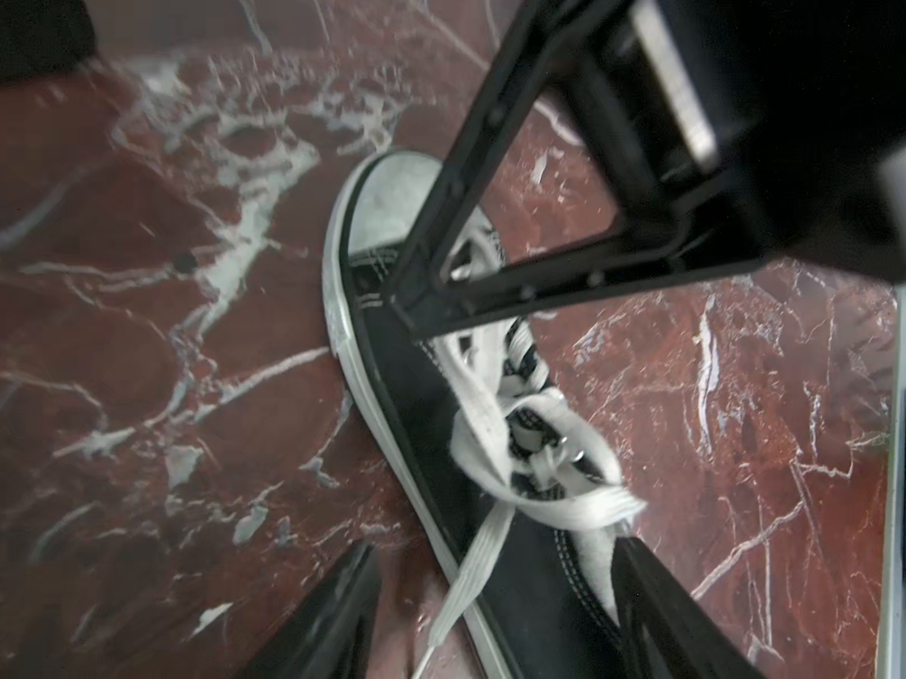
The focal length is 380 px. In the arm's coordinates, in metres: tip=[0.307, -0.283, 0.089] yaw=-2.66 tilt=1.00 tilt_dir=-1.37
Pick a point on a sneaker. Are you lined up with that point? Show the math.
Sneaker: pixel (505, 468)
Where the gripper would land if lowered vertically: (432, 550)
Error right in the image ≈ 0.009 m
Error up in the image ≈ 0.022 m
Image right, in the arm's axes = (cos(yaw), sin(yaw)) = (cos(-2.66), sin(-2.66)) = (-0.886, -0.463)
Image up, in the arm's axes = (-sin(yaw), cos(yaw)) = (0.463, -0.886)
Move = error right × image right + error up × image up = 0.009 × (-0.886, -0.463) + 0.022 × (0.463, -0.886) = (0.002, -0.024) m
Target = tip + move = (0.307, -0.283) + (0.002, -0.024) = (0.309, -0.307) m
Length of the move = √(0.002² + (-0.024)²) = 0.024 m
Lined up (within 0.02 m)? 0.024 ≥ 0.02, so no
